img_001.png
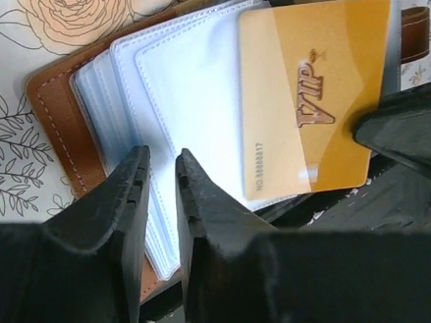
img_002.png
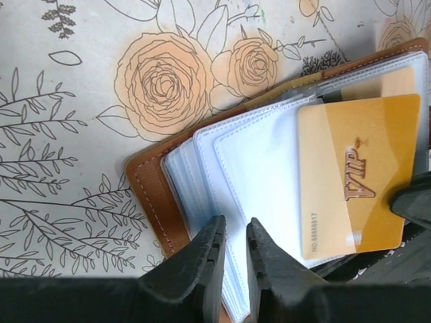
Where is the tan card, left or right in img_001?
right
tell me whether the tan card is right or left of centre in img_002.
right
